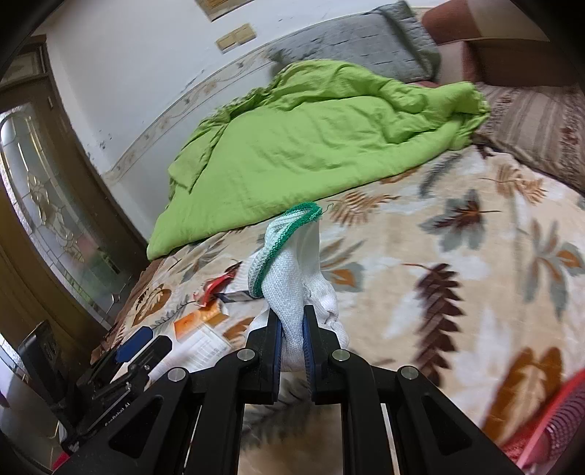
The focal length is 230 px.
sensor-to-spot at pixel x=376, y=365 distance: 0.19 m
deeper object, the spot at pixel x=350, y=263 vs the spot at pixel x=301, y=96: the spot at pixel x=301, y=96
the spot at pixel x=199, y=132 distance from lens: 0.73 m
